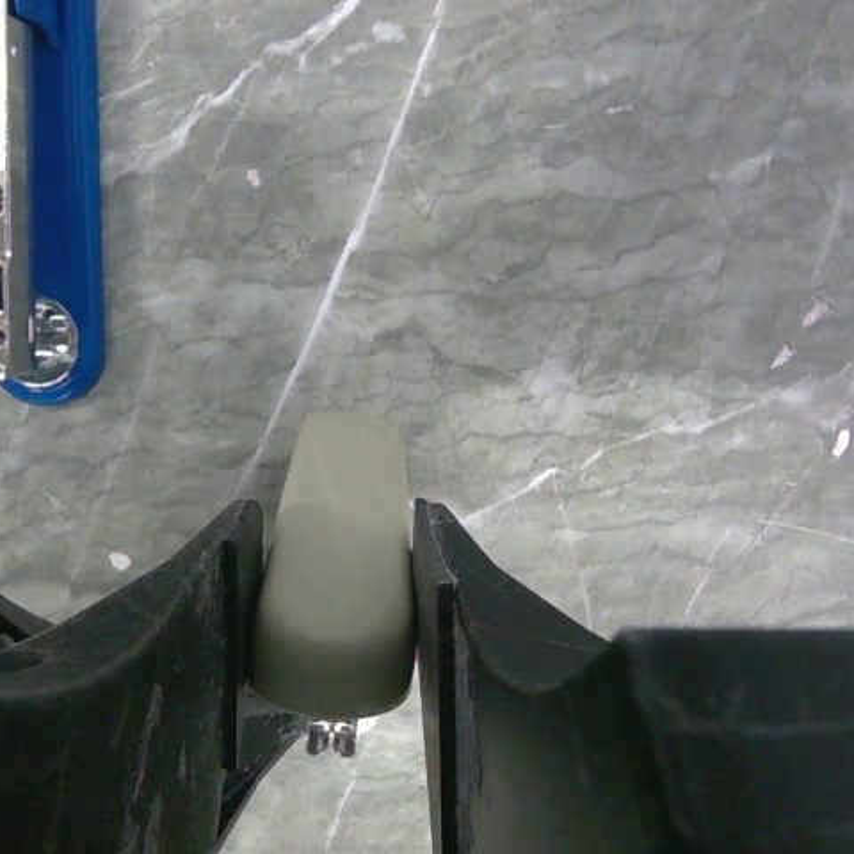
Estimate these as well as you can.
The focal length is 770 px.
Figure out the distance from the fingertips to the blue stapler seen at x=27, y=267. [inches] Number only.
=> 5.0
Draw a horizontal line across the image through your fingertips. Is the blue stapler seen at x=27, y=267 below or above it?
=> above
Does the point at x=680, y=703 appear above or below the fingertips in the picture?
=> below
